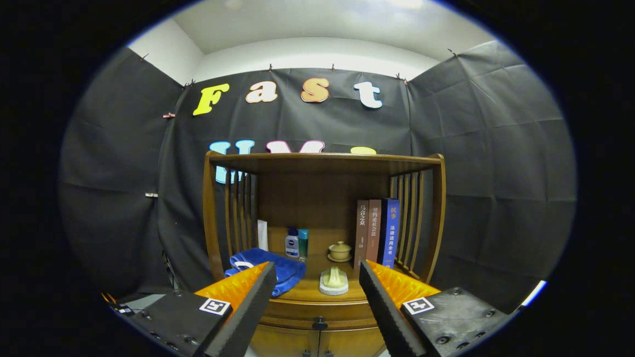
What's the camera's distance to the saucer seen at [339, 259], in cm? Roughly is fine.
~56 centimeters
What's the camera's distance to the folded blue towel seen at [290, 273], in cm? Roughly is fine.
~40 centimeters
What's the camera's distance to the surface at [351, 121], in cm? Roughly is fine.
~110 centimeters
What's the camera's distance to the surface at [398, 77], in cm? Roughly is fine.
~118 centimeters
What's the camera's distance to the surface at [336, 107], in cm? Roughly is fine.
~111 centimeters
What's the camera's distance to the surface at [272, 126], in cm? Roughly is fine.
~108 centimeters
